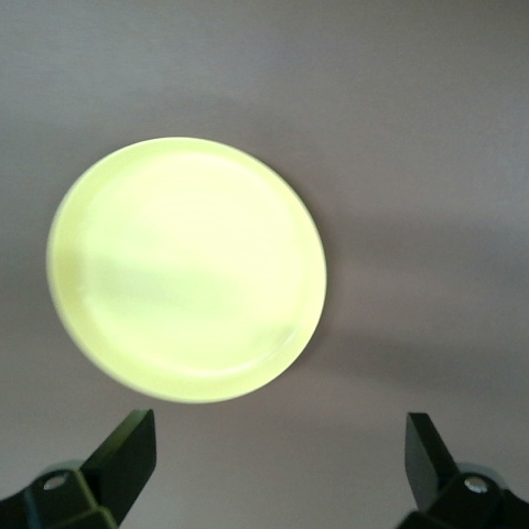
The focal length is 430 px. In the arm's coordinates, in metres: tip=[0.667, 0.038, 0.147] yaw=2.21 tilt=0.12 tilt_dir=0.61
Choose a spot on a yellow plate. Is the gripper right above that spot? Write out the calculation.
Yellow plate: pixel (186, 261)
Where the gripper would land: (296, 304)
Offset right in the picture ~ -0.075 m
Offset up in the picture ~ 0.031 m
Picture right, in the arm's axes = (cos(yaw), sin(yaw)) = (cos(2.21), sin(2.21)) = (-0.597, 0.803)
Picture up, in the arm's axes = (-sin(yaw), cos(yaw)) = (-0.803, -0.597)
Move = offset right * picture right + offset up * picture up = -0.075 * (-0.597, 0.803) + 0.031 * (-0.803, -0.597) = (0.020, -0.079) m
Target = tip + move = (0.667, 0.038) + (0.020, -0.079) = (0.687, -0.041) m
Length of the move = sqrt(0.020**2 + (-0.079)**2) = 0.081 m
Lined up (within 0.02 m)? 0.081 >= 0.02, so no
